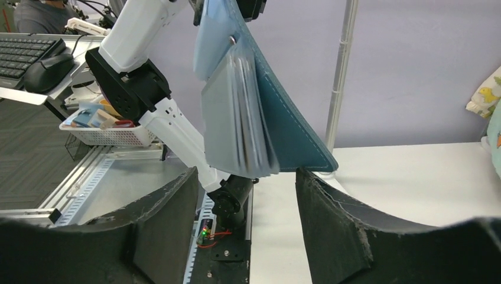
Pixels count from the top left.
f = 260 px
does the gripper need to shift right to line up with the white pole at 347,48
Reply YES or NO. YES
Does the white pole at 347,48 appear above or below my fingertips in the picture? above
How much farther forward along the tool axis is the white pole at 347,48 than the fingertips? 0.363 m
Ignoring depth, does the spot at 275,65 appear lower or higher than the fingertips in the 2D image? higher
